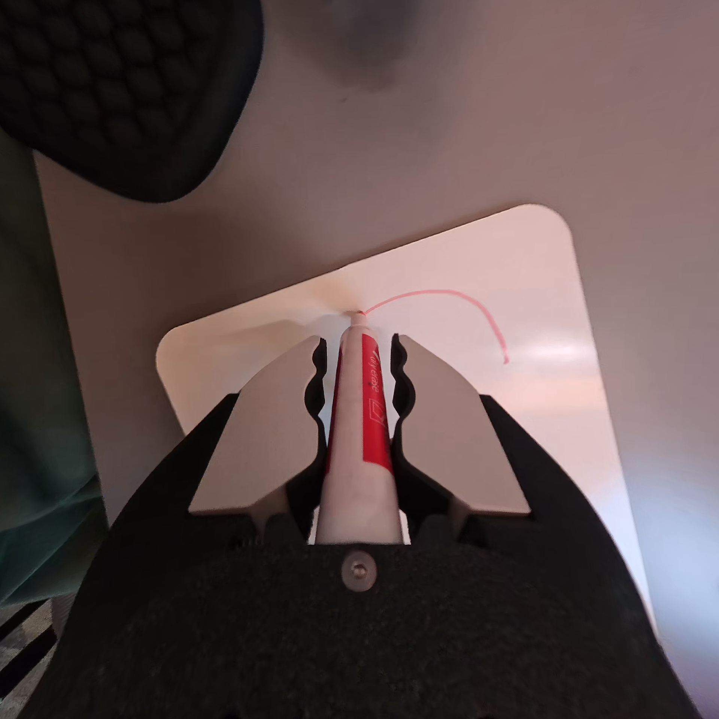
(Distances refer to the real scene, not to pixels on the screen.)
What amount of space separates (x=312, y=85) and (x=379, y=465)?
0.178 metres

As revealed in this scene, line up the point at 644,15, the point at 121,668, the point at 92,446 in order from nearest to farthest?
the point at 121,668 < the point at 644,15 < the point at 92,446

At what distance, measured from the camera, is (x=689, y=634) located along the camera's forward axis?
0.581ft

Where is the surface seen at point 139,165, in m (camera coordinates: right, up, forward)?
(-0.104, 0.092, 0.142)

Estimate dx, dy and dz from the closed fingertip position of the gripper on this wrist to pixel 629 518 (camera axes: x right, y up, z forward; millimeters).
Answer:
(151, -97, 24)

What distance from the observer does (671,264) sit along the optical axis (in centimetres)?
14.7

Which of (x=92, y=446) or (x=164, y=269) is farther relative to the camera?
(x=92, y=446)

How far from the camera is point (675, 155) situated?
140 mm

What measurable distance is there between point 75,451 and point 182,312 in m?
0.121

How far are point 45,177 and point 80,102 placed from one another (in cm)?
5.2

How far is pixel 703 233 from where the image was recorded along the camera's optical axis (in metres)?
0.144

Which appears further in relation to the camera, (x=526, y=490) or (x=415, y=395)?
(x=415, y=395)

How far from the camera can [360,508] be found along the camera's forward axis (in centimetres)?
6.2

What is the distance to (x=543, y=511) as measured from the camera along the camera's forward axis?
0.062 metres

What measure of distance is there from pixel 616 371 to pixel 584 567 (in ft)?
0.469

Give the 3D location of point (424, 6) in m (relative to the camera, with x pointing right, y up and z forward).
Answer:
(0.030, 0.162, 0.138)

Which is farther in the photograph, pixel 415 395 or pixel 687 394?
pixel 687 394

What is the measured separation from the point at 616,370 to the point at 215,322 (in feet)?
0.707

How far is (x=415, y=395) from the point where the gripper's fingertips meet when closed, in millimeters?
57

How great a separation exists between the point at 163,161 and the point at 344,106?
0.297ft

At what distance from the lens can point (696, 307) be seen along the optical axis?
14.9 centimetres

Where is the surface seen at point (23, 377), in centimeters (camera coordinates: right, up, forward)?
(-18.7, -1.0, 16.8)

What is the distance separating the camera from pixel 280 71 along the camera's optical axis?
14.7cm

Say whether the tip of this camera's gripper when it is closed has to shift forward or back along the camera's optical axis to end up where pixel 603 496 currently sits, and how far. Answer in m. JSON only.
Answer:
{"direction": "forward", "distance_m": 0.023}

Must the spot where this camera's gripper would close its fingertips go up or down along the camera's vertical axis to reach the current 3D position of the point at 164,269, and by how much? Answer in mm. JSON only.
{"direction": "up", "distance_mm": 41}

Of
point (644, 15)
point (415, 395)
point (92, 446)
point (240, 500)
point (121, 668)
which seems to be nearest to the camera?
point (121, 668)

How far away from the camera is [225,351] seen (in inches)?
6.70
